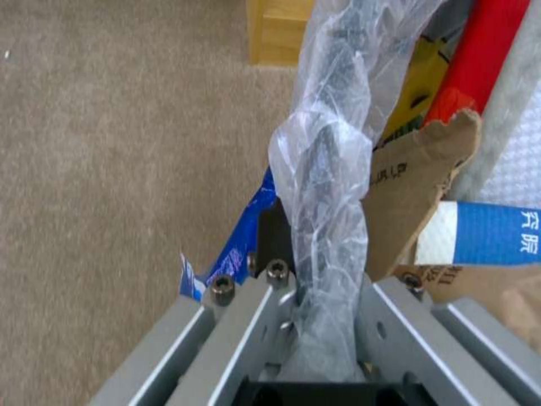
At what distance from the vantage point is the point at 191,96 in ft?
1.766

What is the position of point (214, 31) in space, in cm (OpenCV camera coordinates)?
(-12.2, -28.8, 60.4)

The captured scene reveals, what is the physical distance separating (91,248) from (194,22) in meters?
0.412

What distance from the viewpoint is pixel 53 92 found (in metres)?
0.494

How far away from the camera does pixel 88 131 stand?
0.480 m

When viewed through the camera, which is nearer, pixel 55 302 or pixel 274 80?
pixel 55 302

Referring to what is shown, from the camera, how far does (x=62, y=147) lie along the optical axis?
1.517 ft

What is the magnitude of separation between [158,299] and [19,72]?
0.418m

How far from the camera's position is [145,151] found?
19.04 inches

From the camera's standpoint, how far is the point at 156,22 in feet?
1.922

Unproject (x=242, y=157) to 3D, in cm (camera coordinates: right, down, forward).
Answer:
(-5.0, -6.7, 51.0)

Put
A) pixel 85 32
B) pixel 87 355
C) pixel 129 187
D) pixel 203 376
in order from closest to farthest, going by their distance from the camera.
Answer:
pixel 203 376 < pixel 87 355 < pixel 129 187 < pixel 85 32

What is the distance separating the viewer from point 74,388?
0.355 meters

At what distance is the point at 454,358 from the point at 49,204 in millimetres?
534

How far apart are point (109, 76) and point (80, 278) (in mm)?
295

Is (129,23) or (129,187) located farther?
(129,23)

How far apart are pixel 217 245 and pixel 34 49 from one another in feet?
1.504

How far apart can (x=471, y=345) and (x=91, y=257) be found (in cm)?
47.2

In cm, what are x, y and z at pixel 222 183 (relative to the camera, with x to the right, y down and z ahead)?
(-8.3, -2.9, 48.7)

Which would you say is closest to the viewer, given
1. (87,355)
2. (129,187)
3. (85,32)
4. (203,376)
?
(203,376)

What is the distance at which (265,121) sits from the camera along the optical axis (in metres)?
0.544

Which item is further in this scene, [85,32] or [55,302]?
[85,32]

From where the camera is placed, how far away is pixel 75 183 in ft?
1.461
